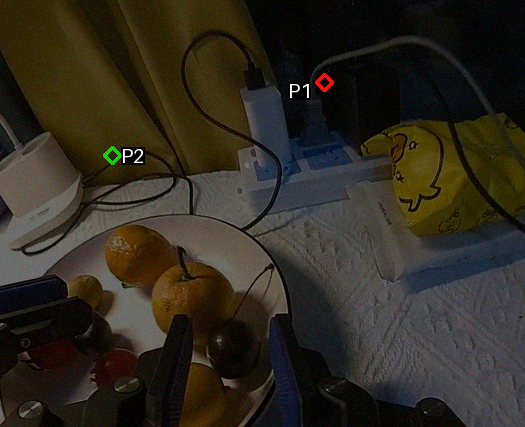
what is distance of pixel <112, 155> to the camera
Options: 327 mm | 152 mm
327 mm
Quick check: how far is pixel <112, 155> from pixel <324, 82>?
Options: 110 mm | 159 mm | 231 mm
231 mm
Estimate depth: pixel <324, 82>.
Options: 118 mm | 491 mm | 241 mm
241 mm
